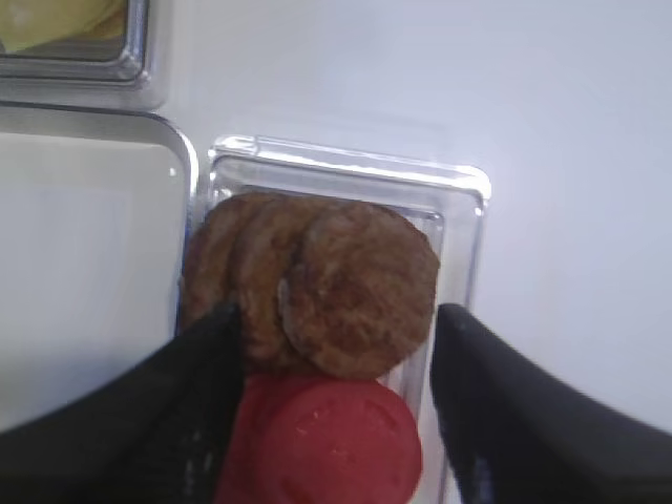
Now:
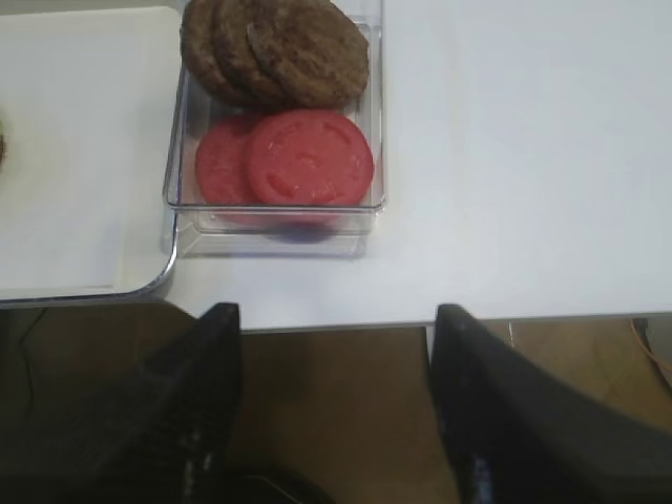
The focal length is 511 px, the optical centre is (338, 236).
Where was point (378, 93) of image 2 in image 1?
hidden
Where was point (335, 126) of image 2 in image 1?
[380, 405]
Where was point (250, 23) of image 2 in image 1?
[283, 279]
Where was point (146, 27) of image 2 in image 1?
[131, 173]
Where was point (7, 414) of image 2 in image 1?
out of view
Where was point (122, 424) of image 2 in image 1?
on the gripper
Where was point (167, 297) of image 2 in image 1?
out of view
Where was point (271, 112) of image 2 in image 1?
[297, 377]
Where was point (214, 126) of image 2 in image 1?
hidden
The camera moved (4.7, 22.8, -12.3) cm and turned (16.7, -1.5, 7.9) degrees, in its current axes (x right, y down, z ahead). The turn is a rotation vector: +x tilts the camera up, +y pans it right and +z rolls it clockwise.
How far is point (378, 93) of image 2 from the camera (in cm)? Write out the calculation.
Match in image 1: hidden, so can't triangulate
Depth by eye ≈ 37.3 cm
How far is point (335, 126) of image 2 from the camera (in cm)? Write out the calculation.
Match in image 1: (380, 405)
Lens distortion: small
With the camera's turn undone = (380, 405) rotated by (-16.7, 1.5, -7.9) degrees = (439, 584)
Disparity in y = 584 − 126 = 458 px
Pixels from centre = 584 − 236 = 348 px
Depth = (focal length × move down − pixels from centre × move ahead) ÷ disparity = (511 × 22.8 − 348 × (-12.3)) ÷ 458 = (11650.8 − (-4280.4)) ÷ 458 = 15931.2 ÷ 458 = 34.8 cm
